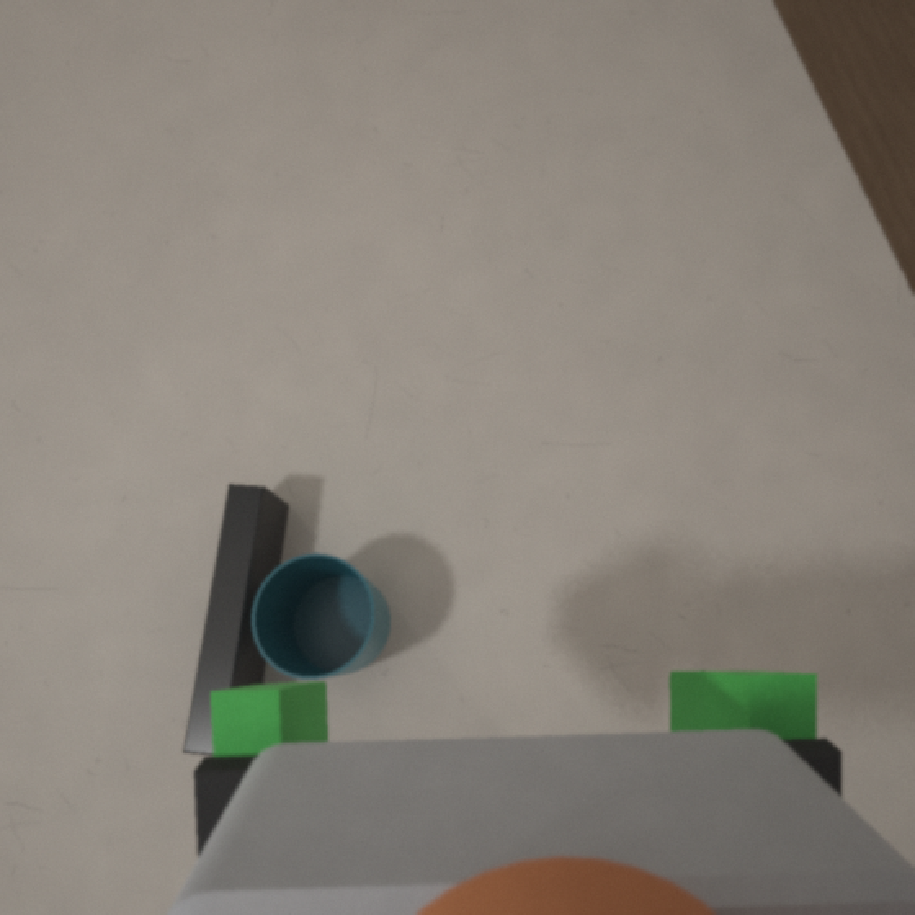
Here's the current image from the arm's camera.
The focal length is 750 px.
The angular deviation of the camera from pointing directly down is 16 degrees.
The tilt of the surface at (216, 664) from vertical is 90 degrees.
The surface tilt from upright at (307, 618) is 90 degrees.
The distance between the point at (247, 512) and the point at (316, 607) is 4.8 cm.
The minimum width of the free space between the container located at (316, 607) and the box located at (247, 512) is 0.7 cm.
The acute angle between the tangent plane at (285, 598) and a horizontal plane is 88 degrees.
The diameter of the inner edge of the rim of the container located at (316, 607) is 3.8 cm.
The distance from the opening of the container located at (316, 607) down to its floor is 4.3 cm.
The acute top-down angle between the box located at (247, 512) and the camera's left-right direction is 85 degrees.
